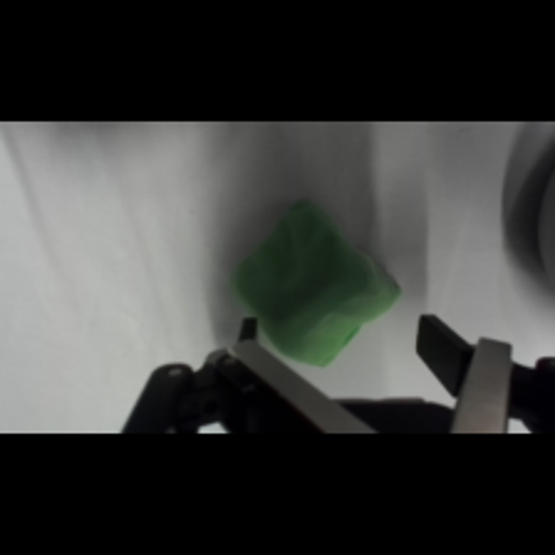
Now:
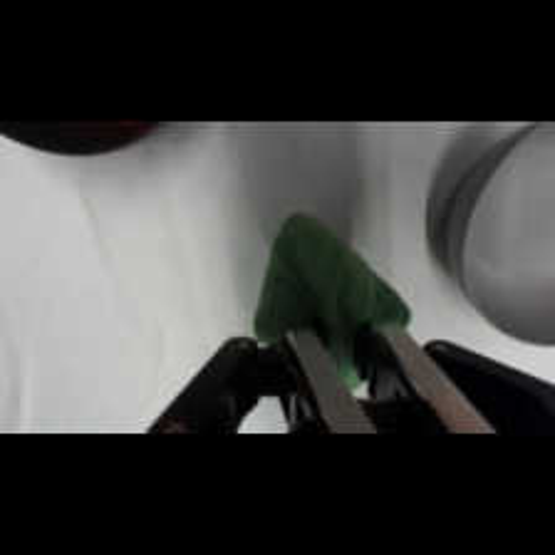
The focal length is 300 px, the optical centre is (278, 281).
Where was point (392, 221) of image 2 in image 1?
[461, 205]
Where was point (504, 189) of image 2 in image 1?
out of view
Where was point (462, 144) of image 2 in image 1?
out of view
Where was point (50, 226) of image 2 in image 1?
[8, 212]
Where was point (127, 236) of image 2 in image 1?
[111, 225]
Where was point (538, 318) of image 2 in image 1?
out of view
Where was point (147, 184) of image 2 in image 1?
[138, 154]
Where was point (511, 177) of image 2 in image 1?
out of view
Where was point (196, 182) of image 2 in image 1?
[204, 151]
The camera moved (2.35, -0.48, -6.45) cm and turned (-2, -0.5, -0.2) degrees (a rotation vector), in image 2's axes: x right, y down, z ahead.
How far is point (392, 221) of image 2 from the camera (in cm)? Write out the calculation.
In image 1: (461, 205)
Lens distortion: small
Without the rotation = (461, 205) rotated by (2, 0.5, 0.2) degrees = (467, 194)
Shift in x = 467 − 392 = 75 px
Pixels from centre = 467 − 278 = 189 px
Depth = (focal length × move right − pixels from centre × move ahead) ÷ shift = (300 × 2.35 − 189 × (-6.45)) ÷ 75 = (705 − (-1219.05)) ÷ 75 = 1924.05 ÷ 75 = 25.7 cm
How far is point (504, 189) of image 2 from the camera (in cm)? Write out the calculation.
In image 1: out of view, so can't triangulate
Estimated depth ≈ 24.7 cm
